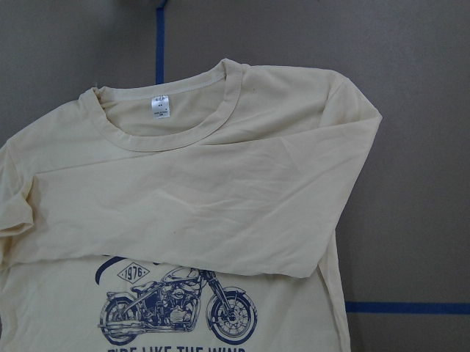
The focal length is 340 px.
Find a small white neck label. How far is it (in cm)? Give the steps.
Position in the image: (160, 103)
Opposite edges: (159, 95), (161, 117)
Size in the image = √((161 - 159)² + (117 - 95)²) = 22 px
Physical size ≈ 2.6 cm
Depth = focal length · physical size / size in the image = 340 · 2.6 / 22 = 40.2 cm
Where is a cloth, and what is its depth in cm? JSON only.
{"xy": [229, 188], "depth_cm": 36.1}
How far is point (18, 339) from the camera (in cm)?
39.2
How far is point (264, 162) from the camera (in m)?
0.356
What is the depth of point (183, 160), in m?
0.377
